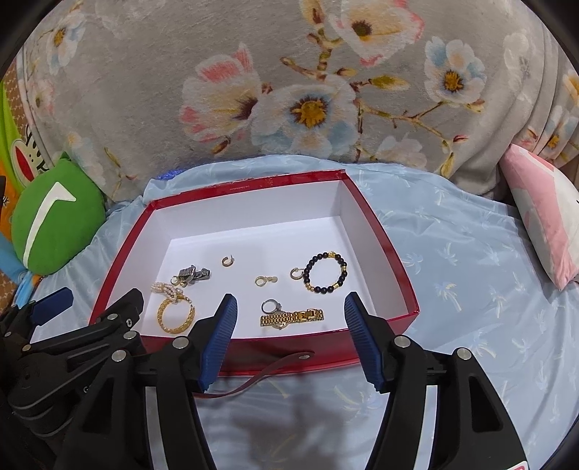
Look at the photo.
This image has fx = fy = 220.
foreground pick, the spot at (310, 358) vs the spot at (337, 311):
the spot at (310, 358)
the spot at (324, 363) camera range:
7.9 inches
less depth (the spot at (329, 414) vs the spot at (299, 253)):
the spot at (329, 414)
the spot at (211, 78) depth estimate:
11.8 inches
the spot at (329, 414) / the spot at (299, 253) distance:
8.7 inches
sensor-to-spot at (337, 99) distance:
13.6 inches
